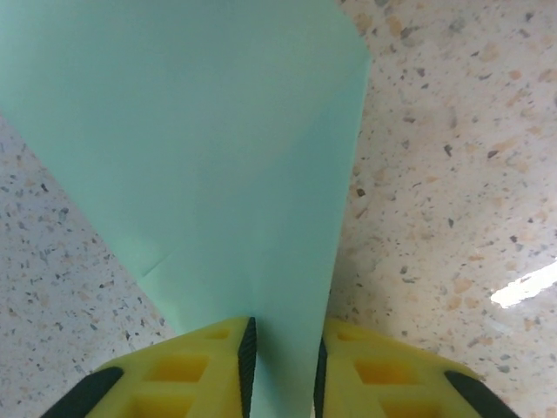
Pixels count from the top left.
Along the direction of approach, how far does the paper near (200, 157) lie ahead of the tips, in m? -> 0.026 m
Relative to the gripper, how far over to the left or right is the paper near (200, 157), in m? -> left by 0.024 m
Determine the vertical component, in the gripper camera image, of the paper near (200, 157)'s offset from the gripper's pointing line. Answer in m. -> up by 0.041 m
